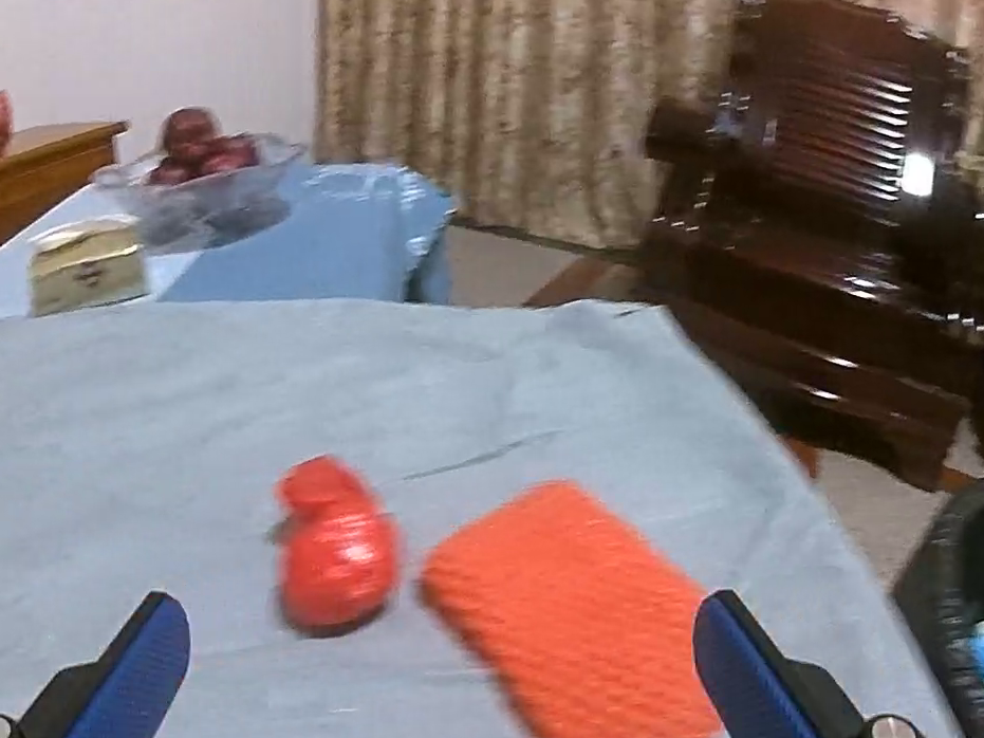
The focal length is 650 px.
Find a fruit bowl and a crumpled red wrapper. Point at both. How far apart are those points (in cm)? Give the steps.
Fruit bowl: pixel (204, 167), depth ≈ 67.4 cm
Crumpled red wrapper: pixel (333, 560), depth ≈ 26.3 cm
Gap across the image ≈ 42.4 cm
Depth gap = 67.4 - 26.3 = 41.1 cm
Straight-line distance = √(gap across the image² + depth gap²) = √(42.4² + 41.1²) = 59.1 cm
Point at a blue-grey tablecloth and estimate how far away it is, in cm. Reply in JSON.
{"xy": [14, 516], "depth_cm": 31.9}
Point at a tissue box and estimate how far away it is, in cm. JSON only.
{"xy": [88, 262], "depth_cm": 52.1}
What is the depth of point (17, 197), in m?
1.063
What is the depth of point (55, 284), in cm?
51.2
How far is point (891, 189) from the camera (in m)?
1.335
